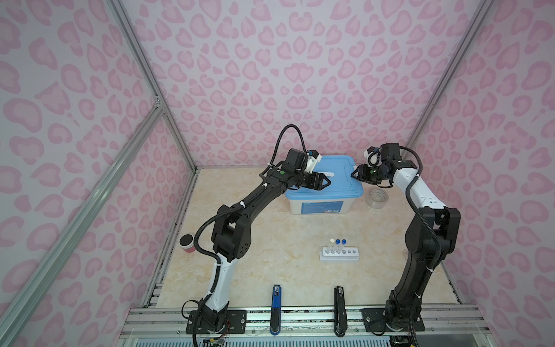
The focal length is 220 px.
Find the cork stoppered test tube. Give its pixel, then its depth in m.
(332, 241), 0.769 m
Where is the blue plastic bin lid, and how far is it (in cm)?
(338, 169), 96.6 cm
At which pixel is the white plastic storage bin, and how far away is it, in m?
(297, 206), 0.969 m
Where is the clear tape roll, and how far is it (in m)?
(377, 198), 1.081 m
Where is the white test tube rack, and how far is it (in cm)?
(347, 254), 85.8 cm
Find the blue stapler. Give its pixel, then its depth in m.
(275, 318), 0.709 m
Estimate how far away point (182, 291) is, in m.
0.818
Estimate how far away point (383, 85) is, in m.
0.924
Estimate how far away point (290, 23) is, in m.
0.770
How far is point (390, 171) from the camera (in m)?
0.703
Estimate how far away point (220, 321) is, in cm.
65.9
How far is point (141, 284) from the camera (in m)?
0.836
